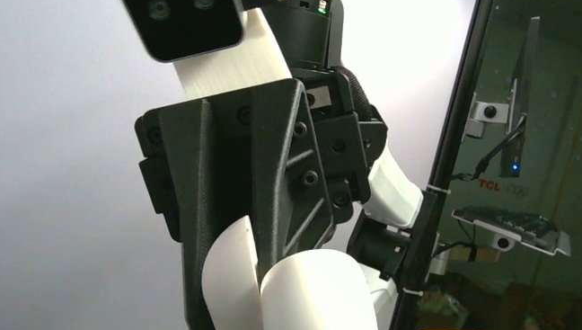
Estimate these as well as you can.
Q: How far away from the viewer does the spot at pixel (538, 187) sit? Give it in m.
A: about 2.677 m
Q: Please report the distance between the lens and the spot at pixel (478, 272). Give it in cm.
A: about 276.9 cm
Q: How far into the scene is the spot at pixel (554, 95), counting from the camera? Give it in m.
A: about 2.596 m
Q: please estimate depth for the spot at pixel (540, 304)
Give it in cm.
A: about 284.2 cm
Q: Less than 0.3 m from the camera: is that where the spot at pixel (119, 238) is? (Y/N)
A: N
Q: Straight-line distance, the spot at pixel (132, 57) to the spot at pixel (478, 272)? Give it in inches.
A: about 112.1 in
